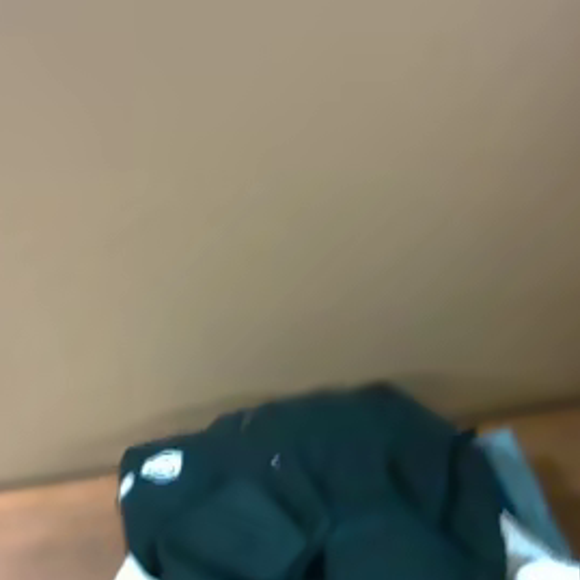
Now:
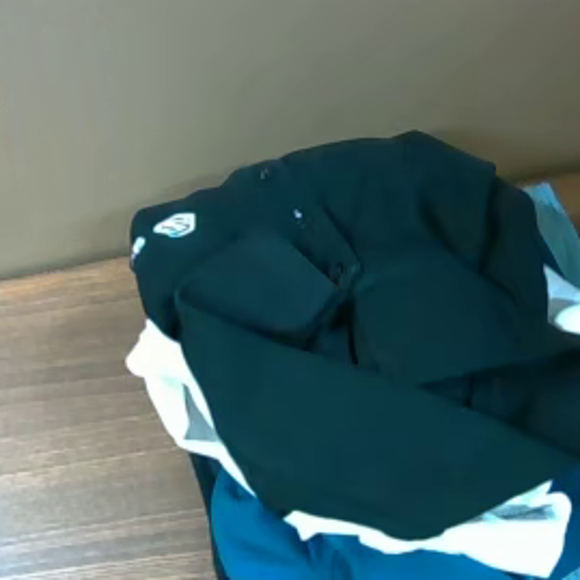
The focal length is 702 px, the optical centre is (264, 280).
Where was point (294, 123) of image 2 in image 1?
[275, 365]
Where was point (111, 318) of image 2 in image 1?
[87, 539]
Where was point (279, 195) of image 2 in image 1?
[259, 445]
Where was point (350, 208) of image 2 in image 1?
[324, 461]
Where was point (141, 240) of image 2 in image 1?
[129, 479]
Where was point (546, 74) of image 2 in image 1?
[502, 332]
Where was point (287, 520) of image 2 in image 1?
out of view
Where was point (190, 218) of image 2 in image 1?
[177, 459]
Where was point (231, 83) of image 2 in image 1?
[221, 330]
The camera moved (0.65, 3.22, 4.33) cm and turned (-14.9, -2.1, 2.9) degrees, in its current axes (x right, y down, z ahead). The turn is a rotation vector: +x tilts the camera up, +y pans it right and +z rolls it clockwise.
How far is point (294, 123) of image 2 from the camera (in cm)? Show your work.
Same point in image 1: (275, 365)
Lens distortion: small
With the camera's turn undone = (275, 365) rotated by (14.9, 2.1, -2.9) degrees = (301, 180)
Shift in y = 180 − 123 = 57 px
Pixels from centre = 180 − 280 = -100 px
Depth = (focal length × move down − pixels from centre × move ahead) / shift = (702 × 3.22 − (-100) × 4.33) / 57 = (2260.44 − (-433)) / 57 = 2693.44 / 57 = 47.3 cm
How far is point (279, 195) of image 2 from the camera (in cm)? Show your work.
Same point in image 1: (259, 445)
Lens distortion: small
With the camera's turn undone = (259, 445) rotated by (14.9, 2.1, -2.9) degrees = (288, 259)
Shift in y = 259 − 195 = 64 px
Pixels from centre = 259 − 280 = -21 px
Depth = (focal length × move down − pixels from centre × move ahead) / shift = (702 × 3.22 − (-21) × 4.33) / 64 = (2260.44 − (-90.93)) / 64 = 2351.37 / 64 = 36.7 cm
